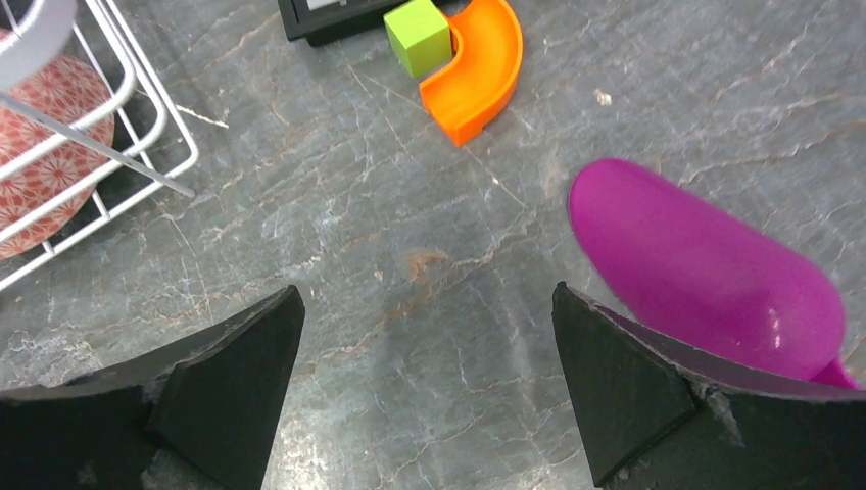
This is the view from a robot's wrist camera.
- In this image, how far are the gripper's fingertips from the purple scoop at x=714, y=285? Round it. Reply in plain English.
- Approximately 11cm.
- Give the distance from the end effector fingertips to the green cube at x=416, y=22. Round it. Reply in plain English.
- I'd put it at 14cm.
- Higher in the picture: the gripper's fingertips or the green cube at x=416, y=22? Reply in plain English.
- The green cube at x=416, y=22 is higher in the picture.
